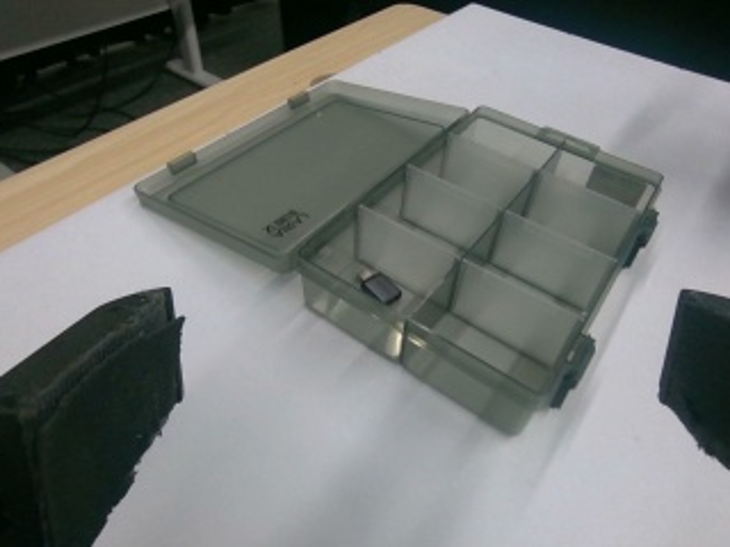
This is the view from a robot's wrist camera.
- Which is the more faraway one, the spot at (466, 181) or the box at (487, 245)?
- the spot at (466, 181)
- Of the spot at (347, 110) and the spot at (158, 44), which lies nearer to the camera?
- The spot at (347, 110), I think.
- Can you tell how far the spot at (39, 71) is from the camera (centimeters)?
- About 175.9 cm from the camera.
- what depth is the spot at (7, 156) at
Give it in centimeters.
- The camera is 146.0 cm from the spot at (7, 156).
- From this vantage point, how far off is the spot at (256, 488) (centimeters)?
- Around 20.6 cm.
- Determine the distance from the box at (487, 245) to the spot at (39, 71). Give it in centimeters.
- That's roughly 204.0 cm.
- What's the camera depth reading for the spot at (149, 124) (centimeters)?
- I'd estimate 42.4 cm.
